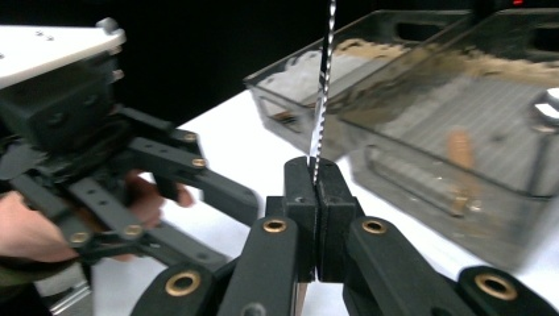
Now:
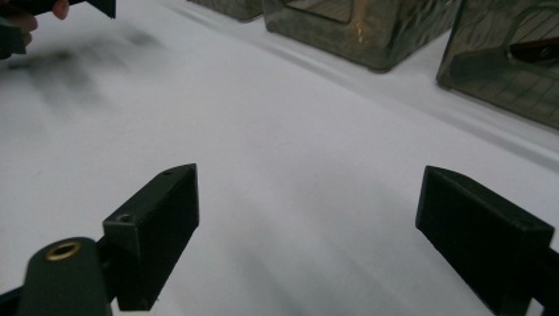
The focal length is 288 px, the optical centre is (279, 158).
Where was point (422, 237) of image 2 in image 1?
out of view
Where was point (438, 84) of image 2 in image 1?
out of view
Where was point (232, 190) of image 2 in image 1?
out of view
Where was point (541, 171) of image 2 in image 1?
out of view
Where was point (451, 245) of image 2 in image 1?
on the gripper
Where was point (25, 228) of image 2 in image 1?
out of view
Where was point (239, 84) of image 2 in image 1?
hidden
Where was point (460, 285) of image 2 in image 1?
out of view
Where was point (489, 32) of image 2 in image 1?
out of view
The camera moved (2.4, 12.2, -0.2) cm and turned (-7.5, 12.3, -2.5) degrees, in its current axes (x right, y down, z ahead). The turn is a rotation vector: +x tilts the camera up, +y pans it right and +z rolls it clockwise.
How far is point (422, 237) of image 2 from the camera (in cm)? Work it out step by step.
Same point in image 1: out of view, so can't triangulate
Estimated depth ≈ 13.3 cm
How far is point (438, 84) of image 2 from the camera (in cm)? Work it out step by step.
Same point in image 1: out of view, so can't triangulate
Estimated depth ≈ 20.9 cm
